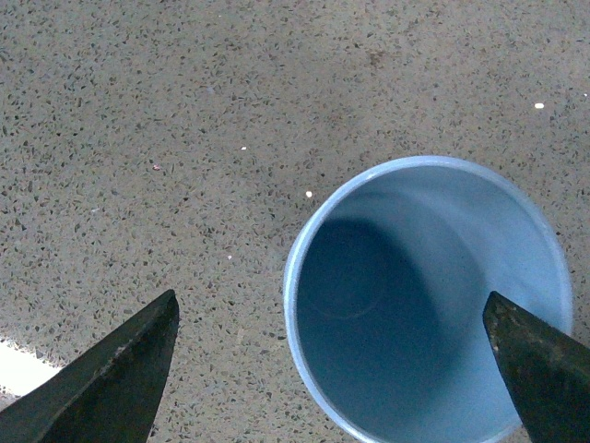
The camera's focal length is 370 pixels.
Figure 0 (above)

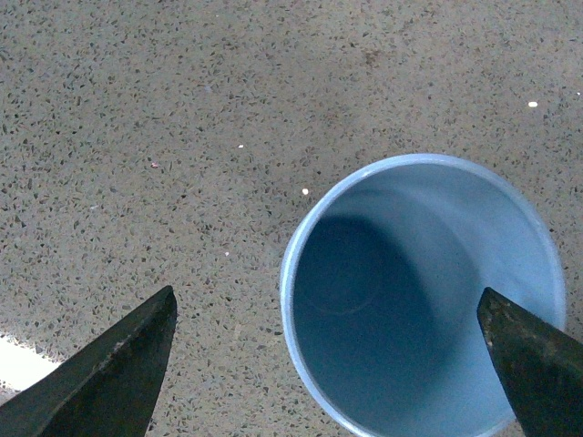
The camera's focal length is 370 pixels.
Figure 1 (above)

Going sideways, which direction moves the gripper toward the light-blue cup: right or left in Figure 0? right
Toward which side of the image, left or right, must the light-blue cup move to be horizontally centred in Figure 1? left
